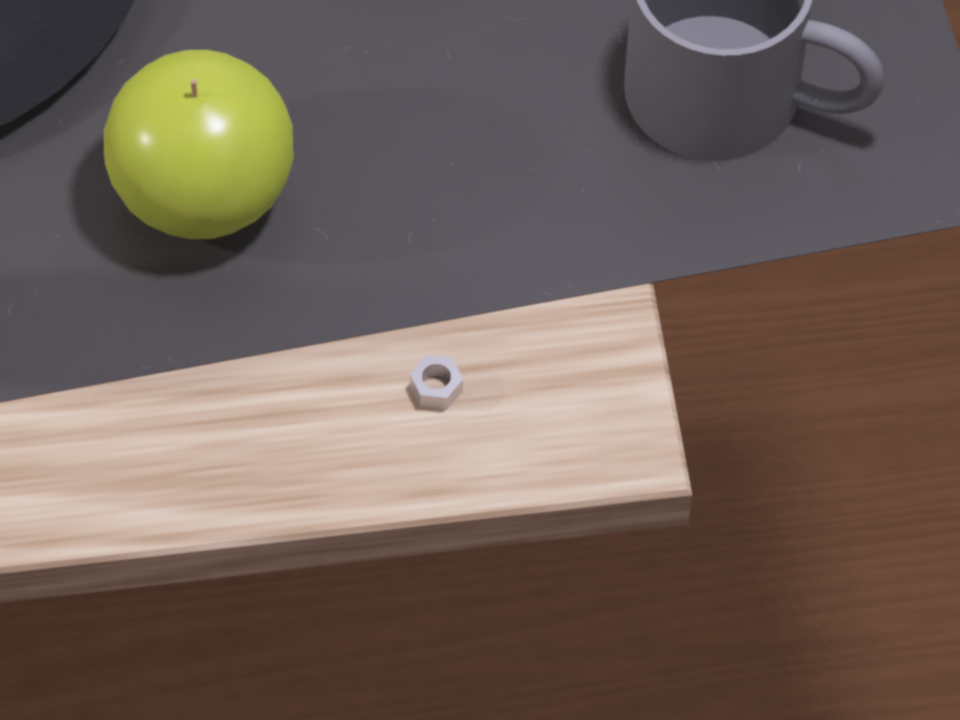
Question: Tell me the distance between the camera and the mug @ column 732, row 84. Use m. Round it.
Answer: 1.7 metres

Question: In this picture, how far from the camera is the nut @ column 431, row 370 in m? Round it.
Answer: 1.7 metres

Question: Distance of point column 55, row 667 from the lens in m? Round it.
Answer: 2.6 metres

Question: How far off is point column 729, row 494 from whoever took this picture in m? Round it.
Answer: 2.7 metres

